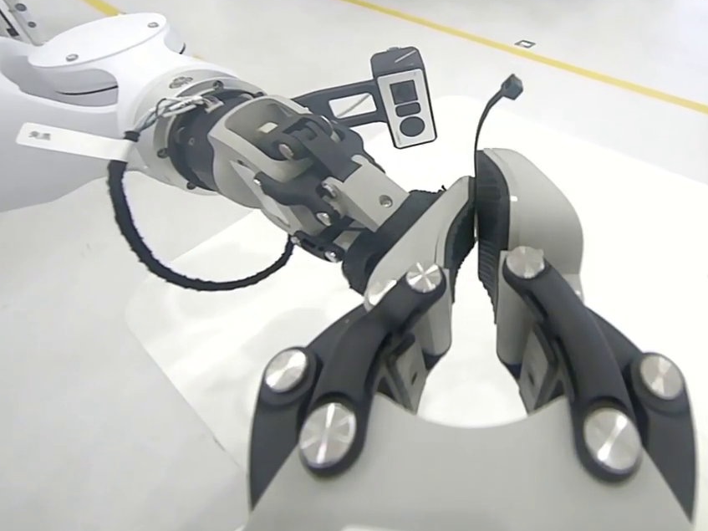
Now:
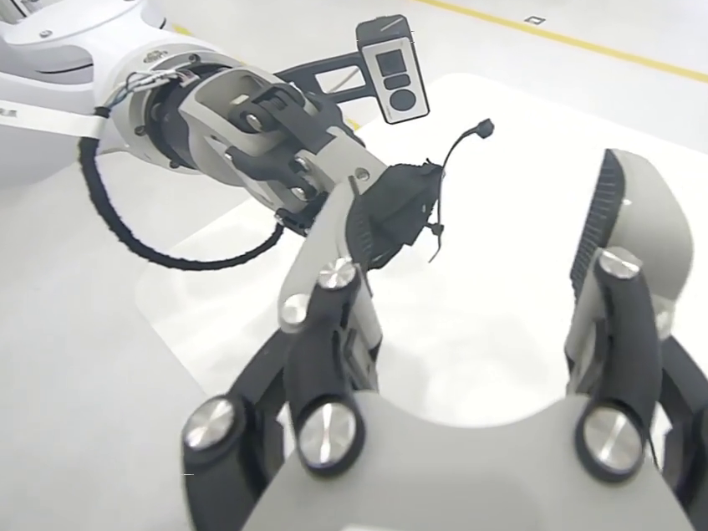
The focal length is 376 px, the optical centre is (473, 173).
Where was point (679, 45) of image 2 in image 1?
[663, 72]
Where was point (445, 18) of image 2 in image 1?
[438, 39]
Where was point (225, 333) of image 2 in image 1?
[220, 354]
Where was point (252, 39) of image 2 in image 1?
[244, 54]
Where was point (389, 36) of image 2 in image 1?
[403, 67]
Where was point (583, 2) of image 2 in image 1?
[572, 27]
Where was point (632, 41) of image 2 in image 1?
[618, 66]
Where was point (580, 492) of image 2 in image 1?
on the gripper
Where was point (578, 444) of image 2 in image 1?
on the gripper
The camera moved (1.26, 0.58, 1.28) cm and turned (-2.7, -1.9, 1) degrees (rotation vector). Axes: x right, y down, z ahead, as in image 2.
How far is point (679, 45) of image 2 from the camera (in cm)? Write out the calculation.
Same point in image 1: (663, 72)
Lens distortion: small
Without the rotation = (663, 72) rotated by (2.7, 1.9, -1) degrees = (680, 47)
Parallax in y = 47 - 45 = 2 px, too small to triangulate
Depth by eye ≈ 235.5 cm
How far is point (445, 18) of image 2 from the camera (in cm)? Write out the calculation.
Same point in image 1: (438, 39)
Lens distortion: small
Without the rotation = (438, 39) rotated by (2.7, 1.9, -1) degrees = (448, 20)
Parallax in x = 448 - 445 = 3 px, too small to triangulate
Depth by eye ≈ 269.4 cm
